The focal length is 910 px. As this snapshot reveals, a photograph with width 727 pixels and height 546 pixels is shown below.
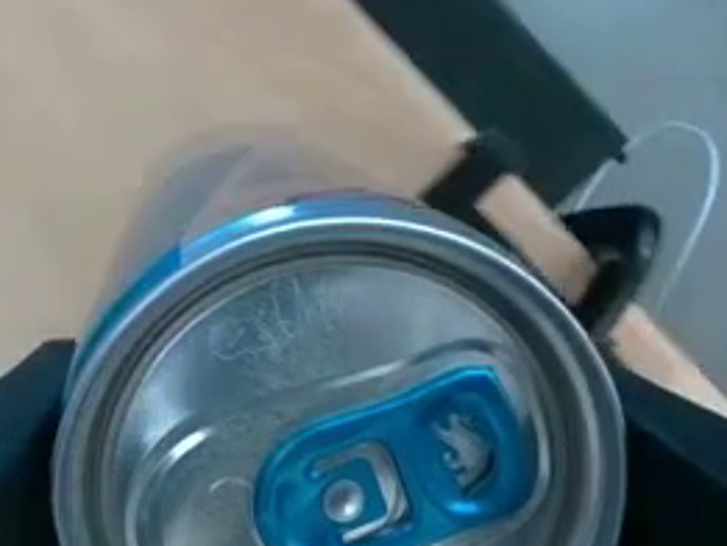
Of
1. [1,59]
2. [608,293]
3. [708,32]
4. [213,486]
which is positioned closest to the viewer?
[213,486]

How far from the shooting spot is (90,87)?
0.821 feet

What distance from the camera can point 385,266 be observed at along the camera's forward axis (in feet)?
0.285

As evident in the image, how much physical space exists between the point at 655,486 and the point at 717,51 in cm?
133.5

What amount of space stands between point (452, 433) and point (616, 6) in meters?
1.296

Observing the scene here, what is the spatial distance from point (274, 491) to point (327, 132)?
0.184 metres

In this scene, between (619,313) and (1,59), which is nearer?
(1,59)

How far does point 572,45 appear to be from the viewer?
1.272 meters

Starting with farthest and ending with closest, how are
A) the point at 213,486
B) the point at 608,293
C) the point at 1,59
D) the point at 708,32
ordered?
the point at 708,32, the point at 608,293, the point at 1,59, the point at 213,486

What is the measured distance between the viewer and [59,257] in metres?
0.249

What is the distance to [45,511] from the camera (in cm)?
8.3

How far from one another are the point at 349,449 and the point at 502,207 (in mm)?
194

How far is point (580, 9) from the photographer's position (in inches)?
50.17

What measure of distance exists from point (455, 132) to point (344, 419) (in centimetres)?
19.1

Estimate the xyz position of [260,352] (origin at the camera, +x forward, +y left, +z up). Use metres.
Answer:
(0.086, 0.010, -0.007)

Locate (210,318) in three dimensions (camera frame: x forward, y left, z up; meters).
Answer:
(0.084, 0.015, -0.004)

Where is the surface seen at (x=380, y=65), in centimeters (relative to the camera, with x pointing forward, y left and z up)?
(26.3, -0.4, 6.0)

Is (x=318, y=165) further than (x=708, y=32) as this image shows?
No

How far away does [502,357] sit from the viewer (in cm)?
8.9

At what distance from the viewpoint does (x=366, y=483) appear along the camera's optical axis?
0.290ft

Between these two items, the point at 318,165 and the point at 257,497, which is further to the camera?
the point at 318,165

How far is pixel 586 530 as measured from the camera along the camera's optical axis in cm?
9.0
